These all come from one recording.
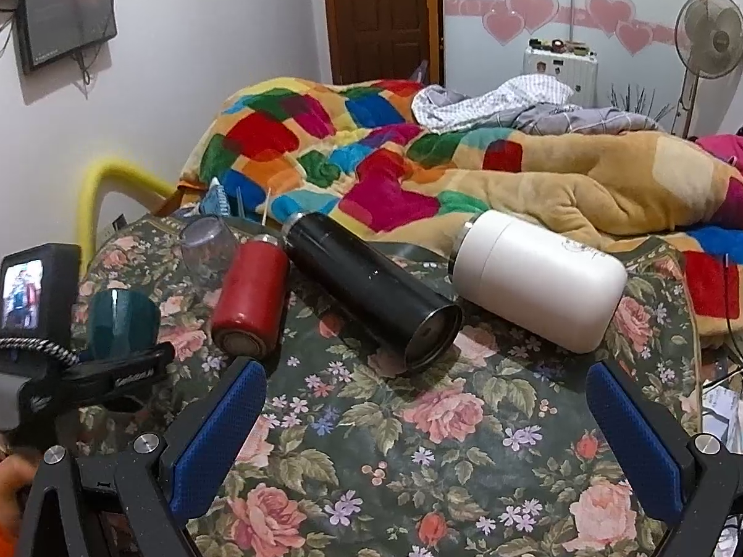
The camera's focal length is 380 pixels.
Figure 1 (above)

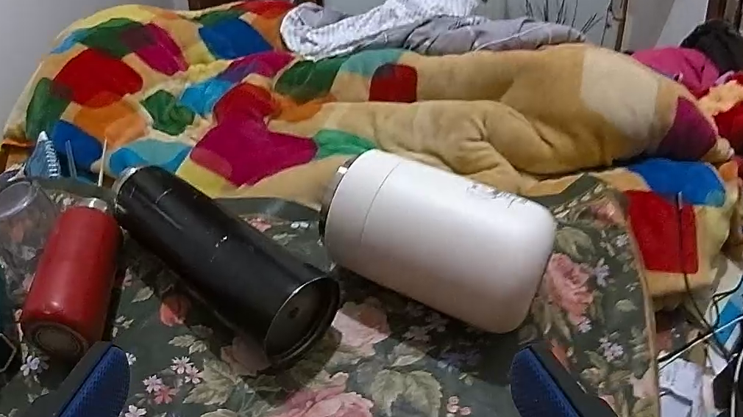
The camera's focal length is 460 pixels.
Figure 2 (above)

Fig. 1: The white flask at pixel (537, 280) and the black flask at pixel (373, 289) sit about 13 cm from each other.
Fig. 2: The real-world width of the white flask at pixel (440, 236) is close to 8 cm.
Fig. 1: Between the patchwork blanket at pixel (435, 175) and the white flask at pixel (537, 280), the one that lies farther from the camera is the patchwork blanket.
